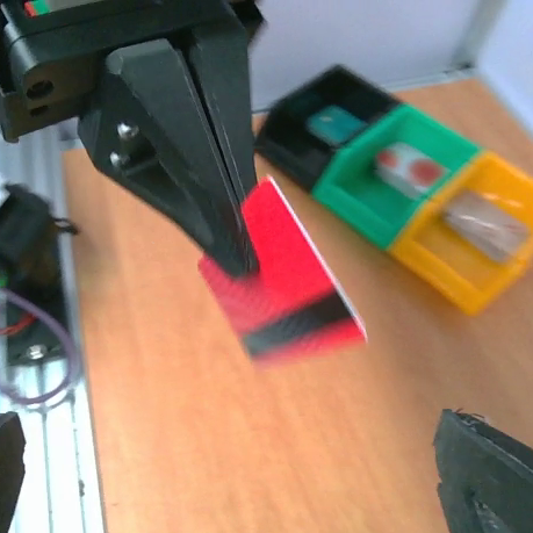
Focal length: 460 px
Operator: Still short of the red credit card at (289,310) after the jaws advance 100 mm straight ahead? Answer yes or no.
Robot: no
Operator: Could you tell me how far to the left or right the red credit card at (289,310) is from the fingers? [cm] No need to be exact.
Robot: right by 2 cm
